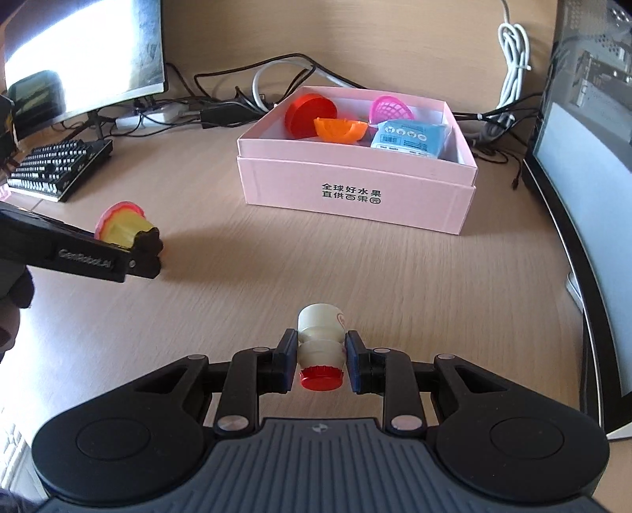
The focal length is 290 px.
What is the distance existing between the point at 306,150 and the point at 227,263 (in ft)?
0.358

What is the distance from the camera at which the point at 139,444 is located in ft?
0.140

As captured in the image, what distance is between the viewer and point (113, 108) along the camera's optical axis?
1.604 feet

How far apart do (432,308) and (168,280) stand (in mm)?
200

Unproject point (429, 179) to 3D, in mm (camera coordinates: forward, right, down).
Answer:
(208, 82, -66)

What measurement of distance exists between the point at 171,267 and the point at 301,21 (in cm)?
40.9

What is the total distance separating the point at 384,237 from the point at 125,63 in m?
0.488

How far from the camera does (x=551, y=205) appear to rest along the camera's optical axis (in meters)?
0.239

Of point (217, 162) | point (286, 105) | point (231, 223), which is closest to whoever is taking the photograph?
point (231, 223)

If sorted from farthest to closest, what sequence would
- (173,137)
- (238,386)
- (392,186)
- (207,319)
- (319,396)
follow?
(173,137) → (392,186) → (207,319) → (319,396) → (238,386)

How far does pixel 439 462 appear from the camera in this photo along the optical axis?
0.144ft

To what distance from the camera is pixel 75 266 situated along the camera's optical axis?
113mm

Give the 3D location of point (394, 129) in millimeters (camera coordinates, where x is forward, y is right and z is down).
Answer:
(251, 69, -129)

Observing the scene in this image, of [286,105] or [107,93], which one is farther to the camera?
[107,93]

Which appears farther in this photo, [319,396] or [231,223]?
[231,223]

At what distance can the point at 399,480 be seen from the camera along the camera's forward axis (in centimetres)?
4.0

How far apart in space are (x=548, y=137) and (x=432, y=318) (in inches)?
11.53

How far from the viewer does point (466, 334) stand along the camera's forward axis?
17.7cm

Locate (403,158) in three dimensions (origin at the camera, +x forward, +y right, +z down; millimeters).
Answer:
(203, 61, -80)

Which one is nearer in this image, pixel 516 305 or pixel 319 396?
pixel 319 396

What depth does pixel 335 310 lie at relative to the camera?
5.78 inches

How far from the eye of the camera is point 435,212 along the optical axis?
228mm

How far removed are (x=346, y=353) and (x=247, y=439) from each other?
7.6cm
